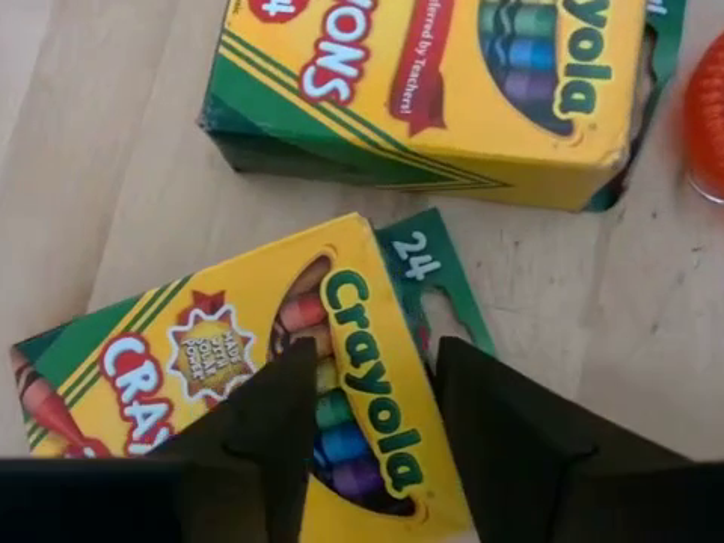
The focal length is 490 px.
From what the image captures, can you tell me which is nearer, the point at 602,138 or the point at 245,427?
the point at 245,427

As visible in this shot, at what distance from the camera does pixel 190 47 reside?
13.8 centimetres

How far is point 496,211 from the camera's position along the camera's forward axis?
0.128 metres

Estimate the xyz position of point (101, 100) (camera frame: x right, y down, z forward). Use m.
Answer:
(-0.078, -0.051, 0.140)

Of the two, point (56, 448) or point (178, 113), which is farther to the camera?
point (178, 113)

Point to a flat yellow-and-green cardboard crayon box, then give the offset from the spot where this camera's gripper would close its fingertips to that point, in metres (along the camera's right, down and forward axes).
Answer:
(207, 353), offset (-0.037, 0.000, -0.002)

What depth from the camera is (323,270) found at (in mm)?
107

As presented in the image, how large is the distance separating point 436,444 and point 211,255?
0.078 meters

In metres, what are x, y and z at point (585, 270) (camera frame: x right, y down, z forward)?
(0.055, 0.000, 0.125)

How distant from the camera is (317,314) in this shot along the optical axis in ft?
0.349

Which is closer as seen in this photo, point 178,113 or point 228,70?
point 228,70

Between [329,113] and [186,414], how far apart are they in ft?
0.243

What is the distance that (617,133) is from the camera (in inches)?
3.96

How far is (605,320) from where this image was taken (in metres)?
0.125

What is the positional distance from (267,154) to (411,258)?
45 millimetres

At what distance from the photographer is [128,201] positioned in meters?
0.139

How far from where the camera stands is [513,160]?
103mm

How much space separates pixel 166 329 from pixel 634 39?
11.7cm
